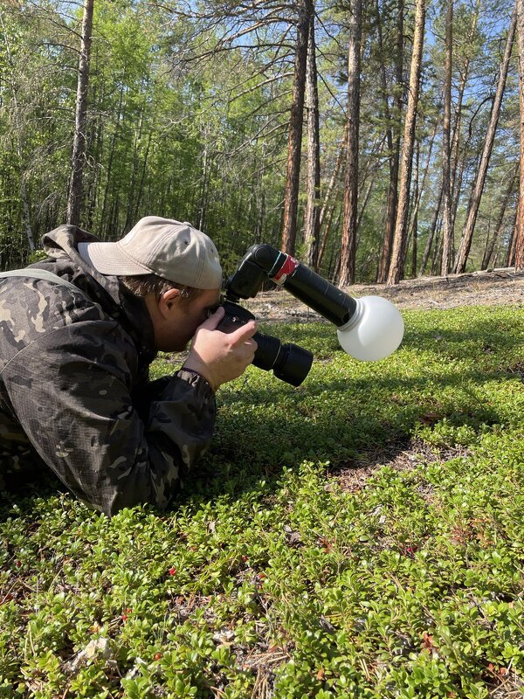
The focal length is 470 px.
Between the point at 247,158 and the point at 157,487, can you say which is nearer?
the point at 157,487

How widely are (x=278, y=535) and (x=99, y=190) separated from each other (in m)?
30.2

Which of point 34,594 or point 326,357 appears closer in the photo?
point 34,594

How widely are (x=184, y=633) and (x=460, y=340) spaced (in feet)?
17.6

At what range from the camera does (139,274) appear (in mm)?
2152

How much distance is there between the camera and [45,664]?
1.44 meters

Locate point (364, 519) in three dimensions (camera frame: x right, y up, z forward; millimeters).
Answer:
(452, -748, 2080)

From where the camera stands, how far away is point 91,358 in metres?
1.96

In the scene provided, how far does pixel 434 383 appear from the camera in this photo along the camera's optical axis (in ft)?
13.6

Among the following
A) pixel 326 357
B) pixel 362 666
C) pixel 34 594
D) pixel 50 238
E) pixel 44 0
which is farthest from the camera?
pixel 44 0

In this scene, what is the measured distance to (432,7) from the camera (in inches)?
658

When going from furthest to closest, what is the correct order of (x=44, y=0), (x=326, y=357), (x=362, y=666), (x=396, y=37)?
(x=396, y=37) → (x=44, y=0) → (x=326, y=357) → (x=362, y=666)

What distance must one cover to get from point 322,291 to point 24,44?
49.0 feet

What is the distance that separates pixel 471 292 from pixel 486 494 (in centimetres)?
1036

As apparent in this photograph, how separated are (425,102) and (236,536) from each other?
2086 cm

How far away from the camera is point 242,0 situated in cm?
1058

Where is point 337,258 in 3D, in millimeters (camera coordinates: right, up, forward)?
(6349, 7671, 39719)

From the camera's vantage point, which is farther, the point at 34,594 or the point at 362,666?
the point at 34,594

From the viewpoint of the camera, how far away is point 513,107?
22766 millimetres

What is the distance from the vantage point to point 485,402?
356cm

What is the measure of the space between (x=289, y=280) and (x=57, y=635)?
1753 millimetres

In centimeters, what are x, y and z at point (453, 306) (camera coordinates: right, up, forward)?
(410, 92, 1011)

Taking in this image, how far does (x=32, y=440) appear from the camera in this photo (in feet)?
6.49
